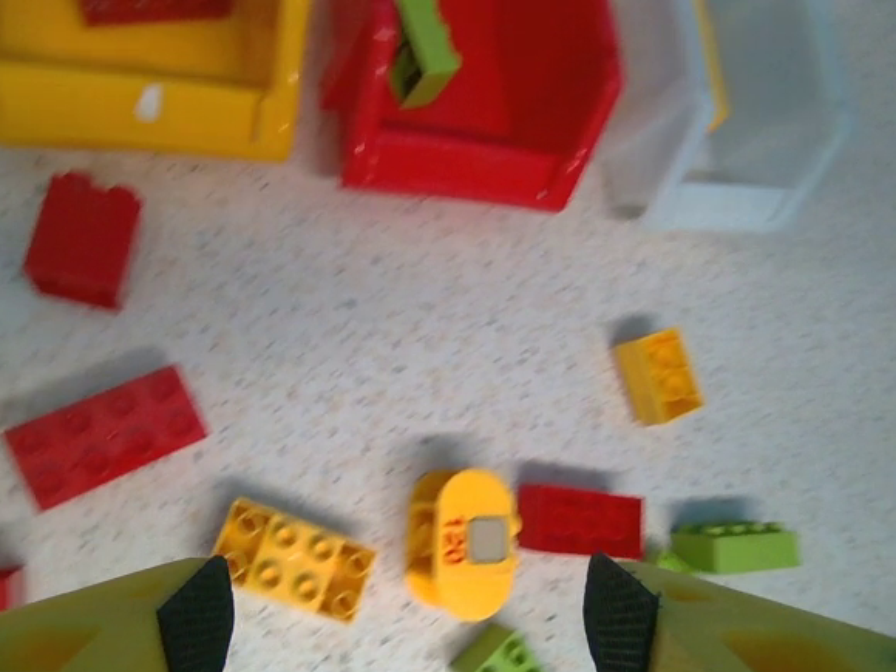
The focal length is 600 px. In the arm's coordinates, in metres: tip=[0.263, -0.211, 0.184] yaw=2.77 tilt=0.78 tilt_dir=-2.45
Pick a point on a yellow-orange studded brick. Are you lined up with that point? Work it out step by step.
Yellow-orange studded brick: pixel (294, 560)
Where the gripper would land if lowered vertically: (241, 527)
Offset right in the image ≈ 0.021 m
Offset up in the image ≈ -0.012 m
Image right, in the arm's axes = (cos(yaw), sin(yaw)) = (cos(2.77), sin(2.77)) = (-0.932, 0.363)
Image up, in the arm's axes = (-sin(yaw), cos(yaw)) = (-0.363, -0.932)
Move = offset right * image right + offset up * image up = 0.021 * (-0.932, 0.363) + (-0.012) * (-0.363, -0.932) = (-0.015, 0.019) m
New position = tip + move = (0.263, -0.211) + (-0.015, 0.019) = (0.248, -0.192) m
Distance to move = sqrt((-0.015)^2 + 0.019^2) = 0.024 m
Lined up (within 0.02 m)? 0.024 >= 0.02, so no
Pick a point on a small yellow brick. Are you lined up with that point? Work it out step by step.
Small yellow brick: pixel (658, 376)
Where the gripper would land if lowered vertically: (241, 527)
Offset right in the image ≈ 0.219 m
Offset up in the image ≈ 0.075 m
Image right, in the arm's axes = (cos(yaw), sin(yaw)) = (cos(2.77), sin(2.77)) = (-0.932, 0.363)
Image up, in the arm's axes = (-sin(yaw), cos(yaw)) = (-0.363, -0.932)
Move = offset right * image right + offset up * image up = 0.219 * (-0.932, 0.363) + 0.075 * (-0.363, -0.932) = (-0.231, 0.010) m
New position = tip + move = (0.263, -0.211) + (-0.231, 0.010) = (0.032, -0.201) m
Distance to move = sqrt((-0.231)^2 + 0.010^2) = 0.231 m
Lined up (within 0.02 m)? 0.231 >= 0.02, so no
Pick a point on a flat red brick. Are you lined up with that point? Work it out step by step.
Flat red brick: pixel (581, 521)
Where the gripper would land if lowered vertically: (241, 527)
Offset right in the image ≈ 0.161 m
Offset up in the image ≈ -0.001 m
Image right, in the arm's axes = (cos(yaw), sin(yaw)) = (cos(2.77), sin(2.77)) = (-0.932, 0.363)
Image up, in the arm's axes = (-sin(yaw), cos(yaw)) = (-0.363, -0.932)
Move = offset right * image right + offset up * image up = 0.161 * (-0.932, 0.363) + (-0.001) * (-0.363, -0.932) = (-0.150, 0.059) m
New position = tip + move = (0.263, -0.211) + (-0.150, 0.059) = (0.113, -0.152) m
Distance to move = sqrt((-0.150)^2 + 0.059^2) = 0.161 m
Lined up (within 0.02 m)? 0.161 >= 0.02, so no
